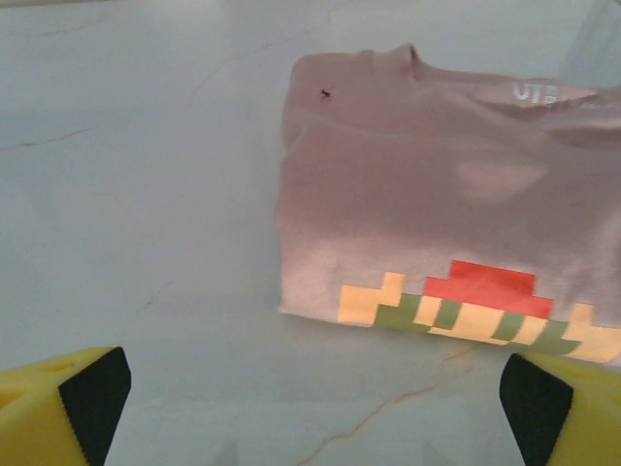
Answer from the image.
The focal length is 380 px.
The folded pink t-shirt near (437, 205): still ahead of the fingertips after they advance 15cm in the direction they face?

No

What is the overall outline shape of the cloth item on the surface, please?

It is roughly rectangular.

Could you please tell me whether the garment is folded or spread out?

The garment is folded.

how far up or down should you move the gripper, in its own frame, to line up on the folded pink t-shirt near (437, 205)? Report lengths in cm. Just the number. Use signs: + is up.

1.9

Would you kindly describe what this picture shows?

A folded pinkish t-shirt with a pixel-art style print lies on a pale, marble-like surface with brownish veins, with yellow and black gripper fingers at the lower corners.

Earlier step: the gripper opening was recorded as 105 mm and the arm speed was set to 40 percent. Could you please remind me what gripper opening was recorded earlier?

105 mm

